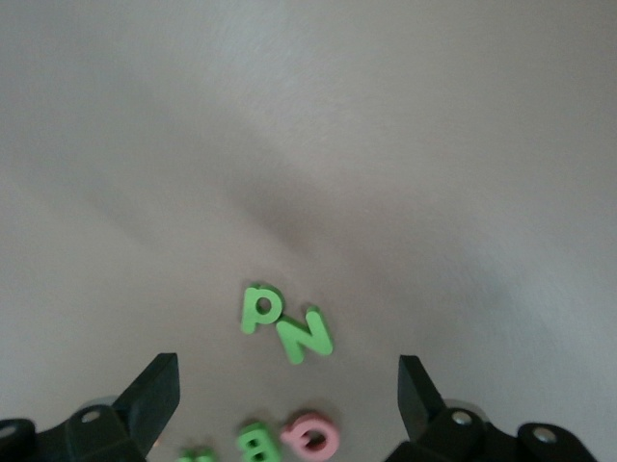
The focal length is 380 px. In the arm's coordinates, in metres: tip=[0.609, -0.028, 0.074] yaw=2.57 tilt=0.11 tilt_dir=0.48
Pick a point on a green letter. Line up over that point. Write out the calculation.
Green letter: pixel (294, 336)
Going straight down, the gripper lands at: (302, 306)
Gap right in the image ≈ -0.006 m
Gap up in the image ≈ -0.018 m
Image right, in the arm's axes = (cos(yaw), sin(yaw)) = (cos(2.57), sin(2.57)) = (-0.841, 0.541)
Image up, in the arm's axes = (-sin(yaw), cos(yaw)) = (-0.541, -0.841)
Move = gap right · image right + gap up · image up = -0.006 · (-0.841, 0.541) + (-0.018) · (-0.541, -0.841) = (0.015, 0.012) m
New position = tip + move = (0.609, -0.028) + (0.015, 0.012) = (0.624, -0.016) m
Distance to move = √(0.015² + 0.012²) = 0.019 m
Lined up before moving (within 0.02 m)? 0.019 < 0.02, so yes
